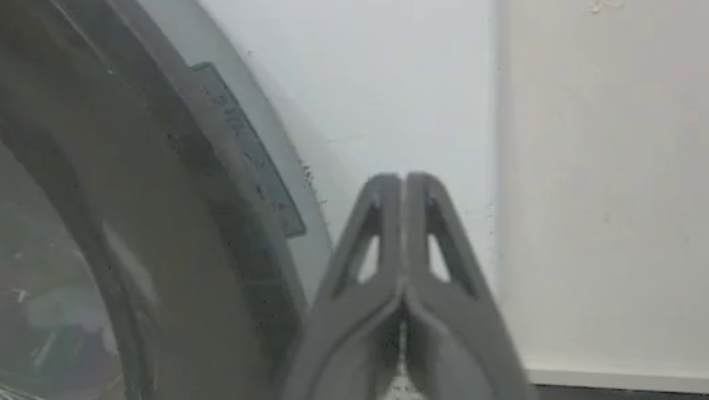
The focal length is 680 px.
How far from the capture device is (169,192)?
0.220 meters

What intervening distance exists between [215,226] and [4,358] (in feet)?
0.804

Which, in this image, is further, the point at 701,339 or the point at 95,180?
the point at 701,339

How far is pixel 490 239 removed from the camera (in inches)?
9.99

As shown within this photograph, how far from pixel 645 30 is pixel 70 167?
663 mm

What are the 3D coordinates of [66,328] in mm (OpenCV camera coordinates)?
(-155, 68, 371)

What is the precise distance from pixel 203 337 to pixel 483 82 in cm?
13.2

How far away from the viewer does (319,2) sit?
0.780 ft

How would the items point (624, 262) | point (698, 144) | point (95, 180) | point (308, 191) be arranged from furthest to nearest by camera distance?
point (624, 262) > point (698, 144) > point (308, 191) > point (95, 180)

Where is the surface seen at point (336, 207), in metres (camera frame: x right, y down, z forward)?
(-0.007, 0.003, 0.263)

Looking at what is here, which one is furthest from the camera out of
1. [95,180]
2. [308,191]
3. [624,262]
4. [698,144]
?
[624,262]

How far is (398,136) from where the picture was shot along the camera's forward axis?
0.246m

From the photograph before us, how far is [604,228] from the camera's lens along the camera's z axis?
31.73 inches

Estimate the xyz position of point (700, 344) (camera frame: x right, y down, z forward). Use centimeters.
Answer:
(43.2, 18.1, 82.9)

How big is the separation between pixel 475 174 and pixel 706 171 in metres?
0.625

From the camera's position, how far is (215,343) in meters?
0.237

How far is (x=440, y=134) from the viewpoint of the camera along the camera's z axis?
0.794 feet

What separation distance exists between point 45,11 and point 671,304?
80.6 centimetres

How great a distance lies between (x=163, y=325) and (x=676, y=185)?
27.11 inches

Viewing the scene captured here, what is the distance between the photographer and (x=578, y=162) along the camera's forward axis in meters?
0.785

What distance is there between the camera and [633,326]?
84.1 centimetres

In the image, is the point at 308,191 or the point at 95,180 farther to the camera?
the point at 308,191
